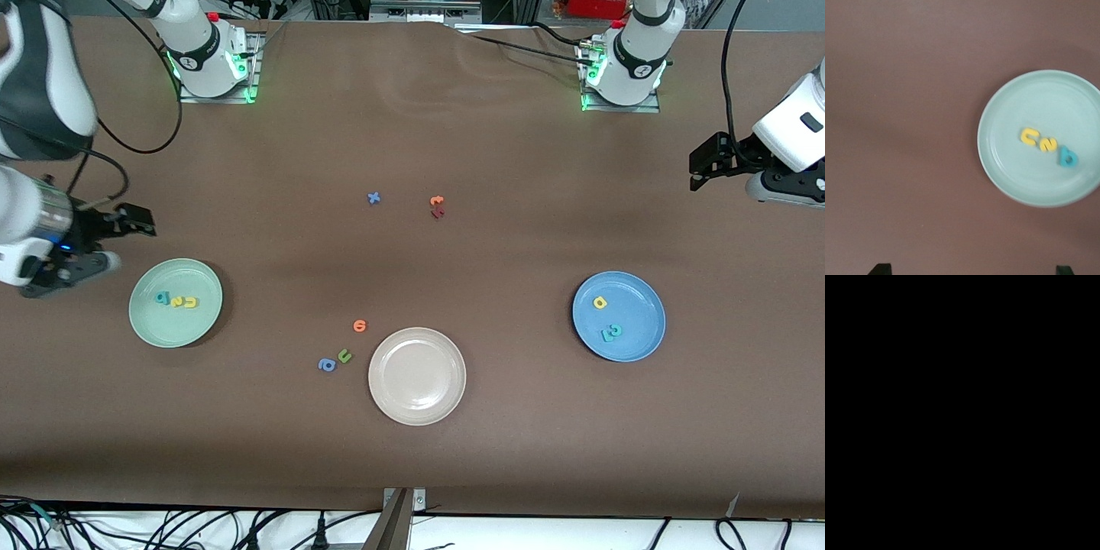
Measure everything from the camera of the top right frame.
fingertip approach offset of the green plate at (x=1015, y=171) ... 28.4 centimeters
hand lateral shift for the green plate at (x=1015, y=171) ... Right by 4.5 centimeters
